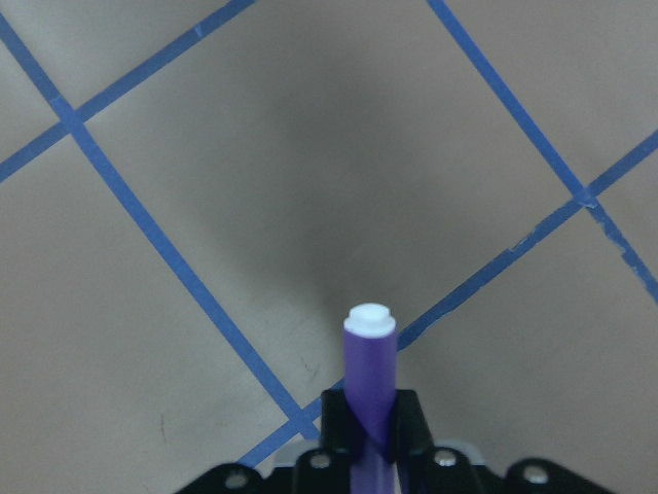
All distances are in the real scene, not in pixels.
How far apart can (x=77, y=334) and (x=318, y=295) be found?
0.502ft

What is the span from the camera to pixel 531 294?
1.039ft

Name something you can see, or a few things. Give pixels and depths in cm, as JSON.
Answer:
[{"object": "white-tipped purple pen", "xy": [369, 360], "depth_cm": 14.0}]

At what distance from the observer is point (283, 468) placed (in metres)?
0.110

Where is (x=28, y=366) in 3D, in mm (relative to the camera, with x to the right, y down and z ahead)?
(-189, 74, 297)

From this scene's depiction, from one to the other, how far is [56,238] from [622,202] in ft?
1.223

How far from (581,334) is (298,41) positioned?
27.0cm

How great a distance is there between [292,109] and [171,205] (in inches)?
3.94

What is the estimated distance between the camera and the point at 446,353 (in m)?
0.312

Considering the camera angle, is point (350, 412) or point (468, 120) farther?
point (468, 120)

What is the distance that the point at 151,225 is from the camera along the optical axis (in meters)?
0.305

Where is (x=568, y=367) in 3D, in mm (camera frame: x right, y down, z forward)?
(157, 79, 316)

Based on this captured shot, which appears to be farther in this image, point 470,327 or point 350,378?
point 470,327

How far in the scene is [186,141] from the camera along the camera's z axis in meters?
0.308

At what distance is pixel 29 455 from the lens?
0.295m

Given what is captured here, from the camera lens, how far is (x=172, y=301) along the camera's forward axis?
0.995ft

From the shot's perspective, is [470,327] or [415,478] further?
[470,327]

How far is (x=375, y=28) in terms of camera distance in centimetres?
31.8
